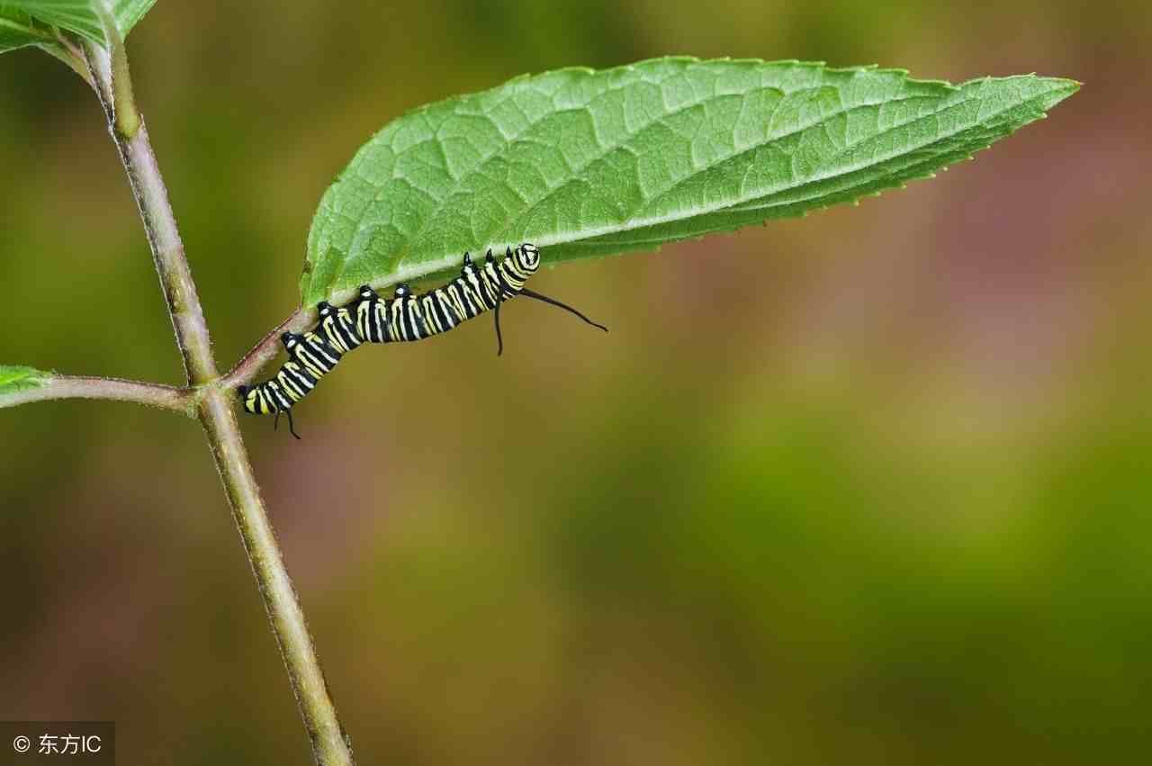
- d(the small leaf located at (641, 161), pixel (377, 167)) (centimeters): 3.2
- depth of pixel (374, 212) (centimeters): 22.0
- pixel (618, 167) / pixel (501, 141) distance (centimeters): 1.5
